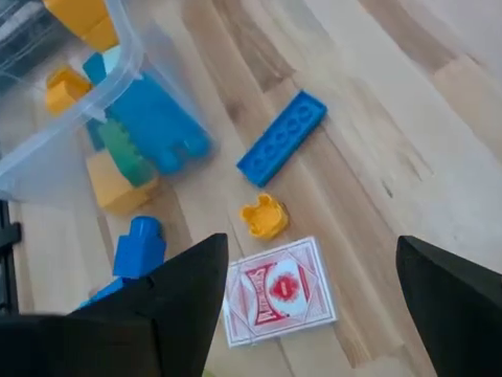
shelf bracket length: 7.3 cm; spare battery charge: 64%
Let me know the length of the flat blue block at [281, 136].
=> Around 99 millimetres
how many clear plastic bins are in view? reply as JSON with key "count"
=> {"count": 1}
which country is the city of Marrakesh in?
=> Morocco
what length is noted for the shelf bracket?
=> The shelf bracket is noted as 7.3 cm long.
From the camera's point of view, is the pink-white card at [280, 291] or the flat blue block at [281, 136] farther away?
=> The flat blue block
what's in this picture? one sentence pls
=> A wooden surface seen past dark gripper fingers, with a red-and-white card or box, a small yellow piece, blue toy bricks and a clear bin of colorful blocks.
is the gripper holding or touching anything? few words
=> Nothing held, jaws look open
